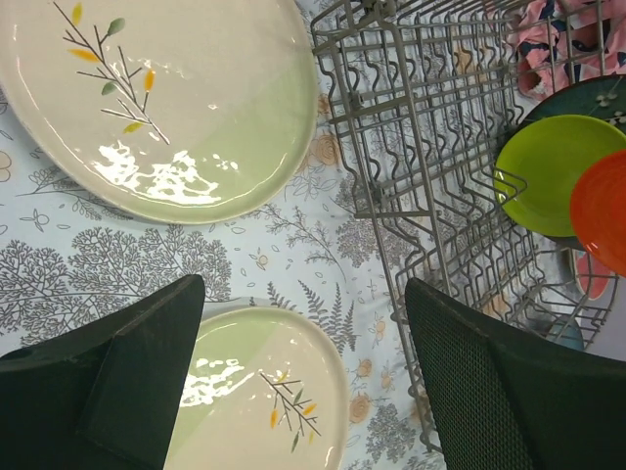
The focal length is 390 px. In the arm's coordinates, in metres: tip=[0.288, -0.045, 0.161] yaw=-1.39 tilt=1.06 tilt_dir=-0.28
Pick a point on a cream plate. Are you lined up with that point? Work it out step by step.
Cream plate: pixel (174, 107)
Going straight down, the gripper lands at: (174, 268)
Offset right in the picture ~ -0.004 m
Offset up in the picture ~ 0.108 m
Picture right, in the arm's axes = (cos(yaw), sin(yaw)) = (cos(-1.39), sin(-1.39)) = (0.180, -0.984)
Picture up, in the arm's axes = (-sin(yaw), cos(yaw)) = (0.984, 0.180)
Move = offset right * picture right + offset up * picture up = -0.004 * (0.180, -0.984) + 0.108 * (0.984, 0.180) = (0.106, 0.023) m
New position = tip + move = (0.288, -0.045) + (0.106, 0.023) = (0.394, -0.022) m
Length of the move = sqrt(0.106**2 + 0.023**2) = 0.108 m
Lined up (within 0.02 m)? 0.108 >= 0.02, so no
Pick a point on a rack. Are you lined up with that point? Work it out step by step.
Rack: pixel (426, 103)
Going straight down, the gripper lands at: (174, 268)
Offset right in the picture ~ 0.270 m
Offset up in the picture ~ 0.172 m
Picture right, in the arm's axes = (cos(yaw), sin(yaw)) = (cos(-1.39), sin(-1.39)) = (0.180, -0.984)
Picture up, in the arm's axes = (-sin(yaw), cos(yaw)) = (0.984, 0.180)
Move = offset right * picture right + offset up * picture up = 0.270 * (0.180, -0.984) + 0.172 * (0.984, 0.180) = (0.218, -0.235) m
New position = tip + move = (0.288, -0.045) + (0.218, -0.235) = (0.506, -0.280) m
Length of the move = sqrt(0.218**2 + (-0.235)**2) = 0.321 m
Lined up (within 0.02 m)? 0.321 >= 0.02, so no
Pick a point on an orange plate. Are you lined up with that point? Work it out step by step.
Orange plate: pixel (599, 196)
Going straight down, the gripper lands at: (174, 268)
Offset right in the picture ~ 0.377 m
Offset up in the picture ~ 0.066 m
Picture right, in the arm's axes = (cos(yaw), sin(yaw)) = (cos(-1.39), sin(-1.39)) = (0.180, -0.984)
Picture up, in the arm's axes = (-sin(yaw), cos(yaw)) = (0.984, 0.180)
Move = offset right * picture right + offset up * picture up = 0.377 * (0.180, -0.984) + 0.066 * (0.984, 0.180) = (0.133, -0.359) m
New position = tip + move = (0.288, -0.045) + (0.133, -0.359) = (0.421, -0.404) m
Length of the move = sqrt(0.133**2 + (-0.359)**2) = 0.383 m
Lined up (within 0.02 m)? 0.383 >= 0.02, so no
